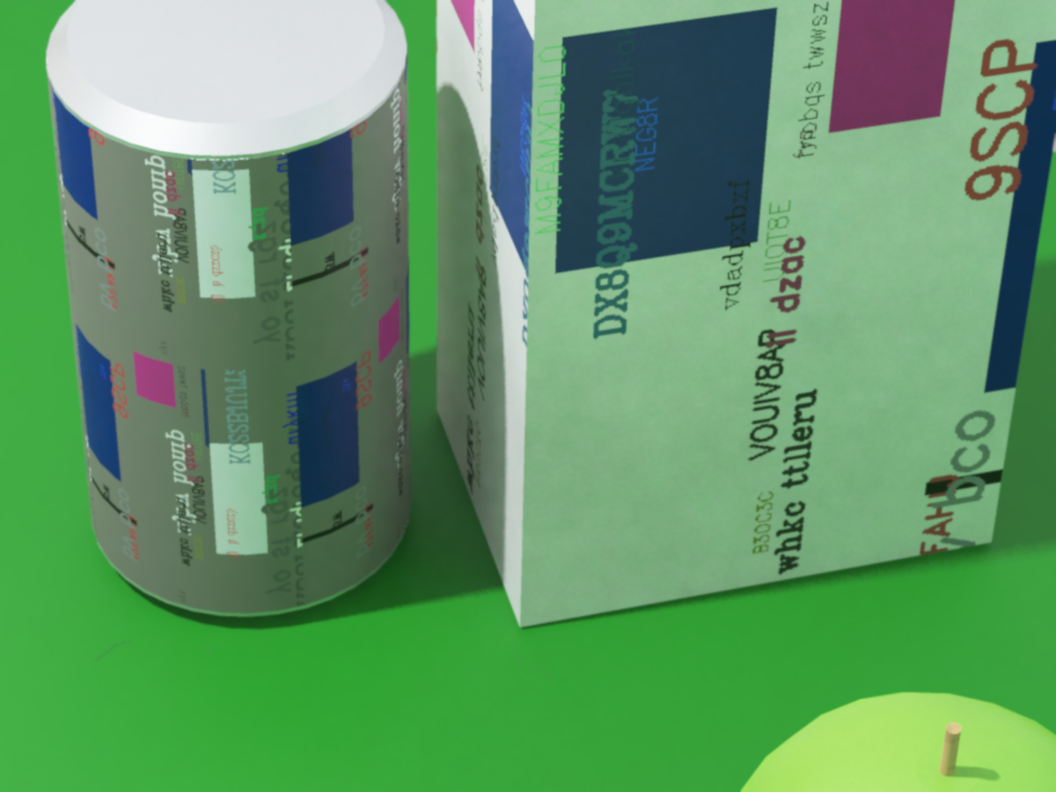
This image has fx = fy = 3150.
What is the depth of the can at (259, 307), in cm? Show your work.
Real span: about 6.5 cm
Edge pixels: (71, 309), (408, 306)
Span in the image = sqrt((408 - 71)^2 + (309 - 306)^2) = 337 px
Depth = focal length * real span / span in the image = 3150 * 6.5 / 337 = 60.8 cm
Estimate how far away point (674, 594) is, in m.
0.637
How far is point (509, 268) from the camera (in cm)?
58.8
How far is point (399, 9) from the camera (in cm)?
80.0
